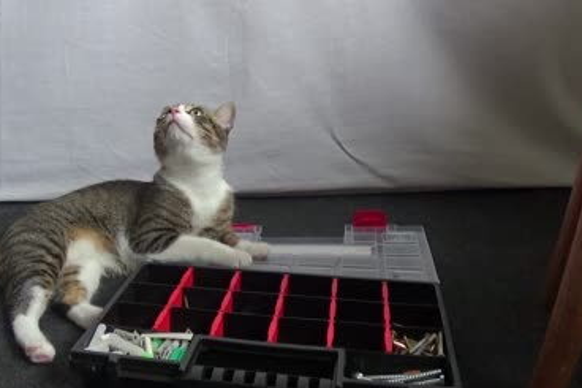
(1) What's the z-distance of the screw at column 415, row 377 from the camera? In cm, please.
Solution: ~77 centimetres
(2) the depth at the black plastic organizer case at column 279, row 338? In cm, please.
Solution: ~87 centimetres
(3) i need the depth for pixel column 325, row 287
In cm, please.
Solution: ~95 centimetres
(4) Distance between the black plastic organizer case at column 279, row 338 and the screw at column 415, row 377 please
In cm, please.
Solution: ~16 centimetres
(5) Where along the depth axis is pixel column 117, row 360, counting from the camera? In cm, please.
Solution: ~80 centimetres
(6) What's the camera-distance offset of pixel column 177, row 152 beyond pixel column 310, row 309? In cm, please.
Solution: ~18 centimetres
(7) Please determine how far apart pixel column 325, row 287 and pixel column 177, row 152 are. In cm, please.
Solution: ~27 centimetres
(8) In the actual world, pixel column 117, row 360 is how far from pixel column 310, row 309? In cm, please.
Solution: ~23 centimetres
